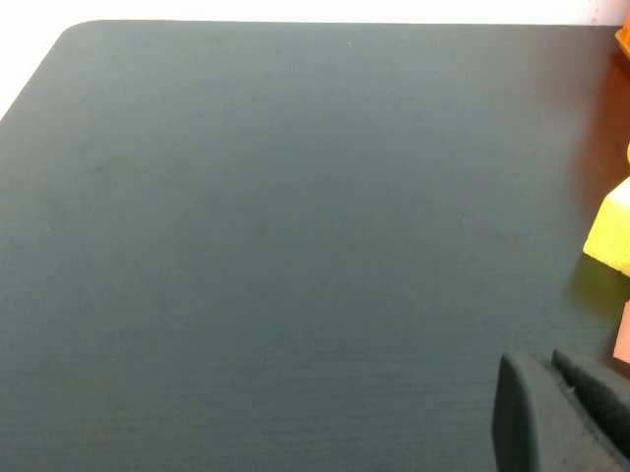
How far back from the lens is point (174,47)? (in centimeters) Roughly 53.5 cm
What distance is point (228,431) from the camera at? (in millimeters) Roughly 249 mm
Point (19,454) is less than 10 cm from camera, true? No
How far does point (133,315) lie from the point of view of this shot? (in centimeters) Roughly 29.3 cm
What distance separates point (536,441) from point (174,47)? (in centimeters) Roughly 52.4 cm
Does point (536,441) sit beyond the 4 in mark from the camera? No
